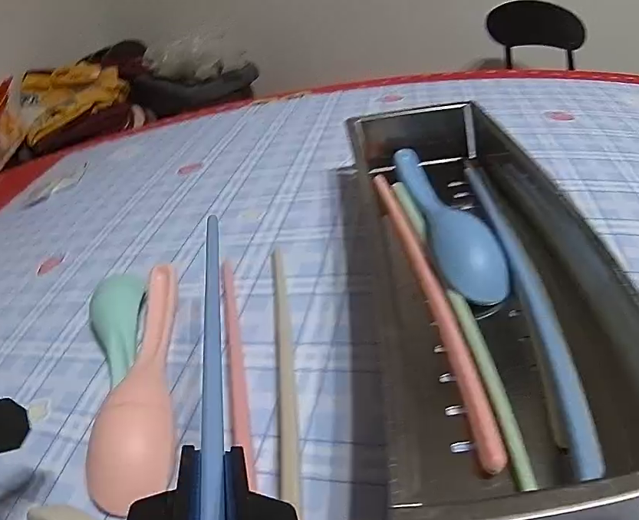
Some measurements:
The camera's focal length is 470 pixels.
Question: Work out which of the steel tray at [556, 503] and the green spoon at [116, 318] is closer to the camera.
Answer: steel tray

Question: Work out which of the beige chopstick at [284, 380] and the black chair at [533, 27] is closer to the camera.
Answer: beige chopstick

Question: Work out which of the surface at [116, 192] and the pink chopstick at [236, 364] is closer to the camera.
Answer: pink chopstick at [236, 364]

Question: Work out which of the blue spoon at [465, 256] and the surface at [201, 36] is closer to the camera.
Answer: blue spoon at [465, 256]

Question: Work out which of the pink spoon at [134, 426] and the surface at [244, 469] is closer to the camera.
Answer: surface at [244, 469]

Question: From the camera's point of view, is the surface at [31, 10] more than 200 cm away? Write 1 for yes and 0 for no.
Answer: 0

